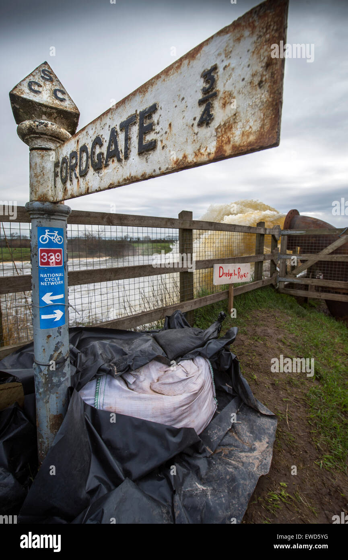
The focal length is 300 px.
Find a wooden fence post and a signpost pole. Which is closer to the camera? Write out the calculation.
Wooden fence post: at (187, 276), depth ≈ 290.2 cm
Signpost pole: at (48, 241), depth ≈ 117.0 cm
Depths: 117.0 < 290.2
Answer: signpost pole
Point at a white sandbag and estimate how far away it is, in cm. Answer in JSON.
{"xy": [159, 393], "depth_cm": 151.4}
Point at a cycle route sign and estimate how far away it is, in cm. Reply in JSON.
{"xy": [51, 276], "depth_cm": 118.0}
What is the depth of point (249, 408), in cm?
189.1
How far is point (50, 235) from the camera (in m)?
1.175
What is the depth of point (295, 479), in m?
1.590
